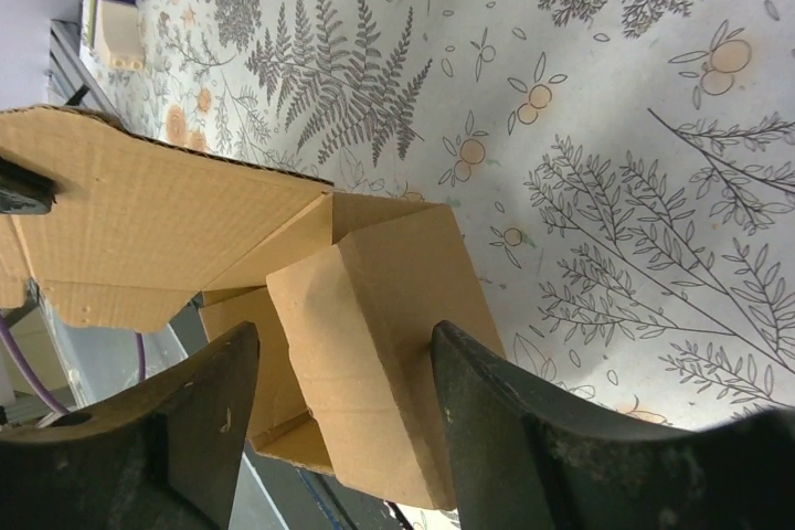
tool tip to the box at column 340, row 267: 0.8 inches.
